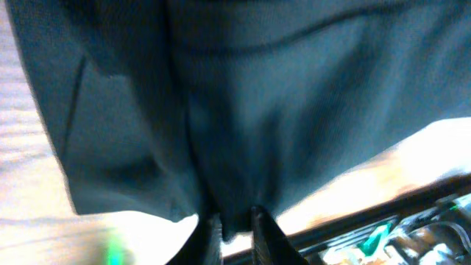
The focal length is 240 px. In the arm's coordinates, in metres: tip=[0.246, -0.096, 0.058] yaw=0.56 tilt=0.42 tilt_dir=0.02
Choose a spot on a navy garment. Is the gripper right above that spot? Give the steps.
Navy garment: pixel (218, 101)
Spot straight below the gripper: (198, 128)
Error right in the image ≈ 0.013 m
Error up in the image ≈ 0.015 m
Image right, in the arm's axes = (cos(yaw), sin(yaw)) = (cos(0.56), sin(0.56)) = (0.847, 0.531)
Image up, in the arm's axes = (-sin(yaw), cos(yaw)) = (-0.531, 0.847)
Move = error right × image right + error up × image up = 0.013 × (0.847, 0.531) + 0.015 × (-0.531, 0.847) = (0.003, 0.020) m
Target = tip + move = (0.246, -0.096) + (0.003, 0.020) = (0.249, -0.076) m
Length of the move = √(0.003² + 0.020²) = 0.02022 m
Lined up (within 0.02 m)? 0.02022 ≥ 0.02, so no
